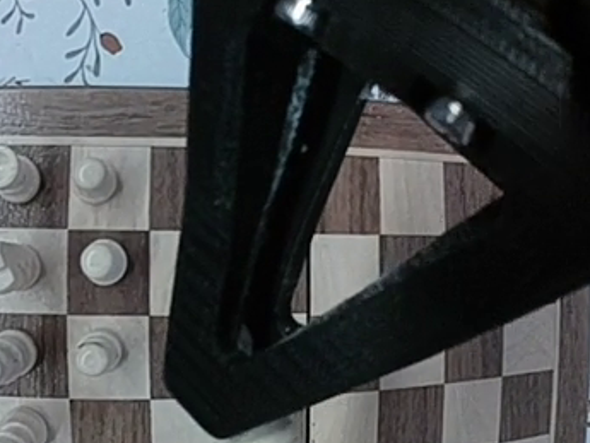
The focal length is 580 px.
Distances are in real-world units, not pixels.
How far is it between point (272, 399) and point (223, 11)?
2.06 inches

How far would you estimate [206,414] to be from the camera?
0.087 meters

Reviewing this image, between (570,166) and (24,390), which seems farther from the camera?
(24,390)

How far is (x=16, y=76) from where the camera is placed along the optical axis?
0.717ft

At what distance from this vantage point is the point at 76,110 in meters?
0.200

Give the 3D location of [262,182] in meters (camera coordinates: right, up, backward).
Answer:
(-0.005, 0.005, -0.081)

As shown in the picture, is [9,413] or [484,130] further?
[9,413]

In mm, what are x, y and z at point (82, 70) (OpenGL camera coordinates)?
(-88, 63, -226)

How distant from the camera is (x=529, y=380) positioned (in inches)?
9.47

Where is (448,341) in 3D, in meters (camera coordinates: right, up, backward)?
(0.018, -0.014, -0.064)

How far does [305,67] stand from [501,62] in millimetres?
35

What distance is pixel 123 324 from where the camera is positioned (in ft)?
0.652

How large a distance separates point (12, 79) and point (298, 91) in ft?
0.608

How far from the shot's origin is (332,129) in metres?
0.093

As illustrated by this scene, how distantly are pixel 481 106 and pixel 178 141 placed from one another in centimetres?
16.9

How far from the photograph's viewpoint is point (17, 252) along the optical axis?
187 millimetres

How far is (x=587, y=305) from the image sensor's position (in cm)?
25.3

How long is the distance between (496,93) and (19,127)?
0.618 feet

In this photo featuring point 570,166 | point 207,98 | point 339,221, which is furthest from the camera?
point 339,221

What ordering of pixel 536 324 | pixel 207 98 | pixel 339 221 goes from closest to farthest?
pixel 207 98 → pixel 339 221 → pixel 536 324

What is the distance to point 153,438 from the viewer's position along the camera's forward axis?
0.197 metres

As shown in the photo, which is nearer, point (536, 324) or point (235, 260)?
point (235, 260)

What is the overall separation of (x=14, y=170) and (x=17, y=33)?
0.089 meters
